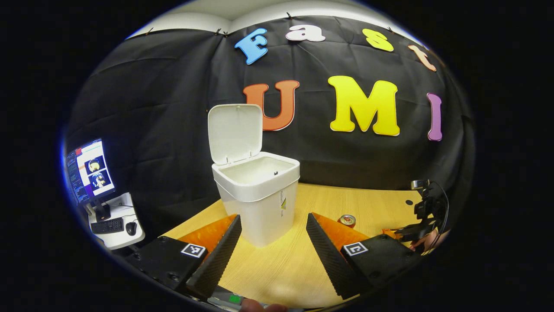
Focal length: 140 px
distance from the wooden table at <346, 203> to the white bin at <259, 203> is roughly 48.5 cm
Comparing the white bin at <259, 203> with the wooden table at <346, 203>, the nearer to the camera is the white bin.
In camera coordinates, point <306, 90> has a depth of 57.9 cm.
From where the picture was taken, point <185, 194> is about 79.6 cm away.
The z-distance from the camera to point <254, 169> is 47.9 cm.
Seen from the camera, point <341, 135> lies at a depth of 57.9 cm.
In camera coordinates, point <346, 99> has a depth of 51.1 cm.
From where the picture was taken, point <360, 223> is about 42.4 cm away.
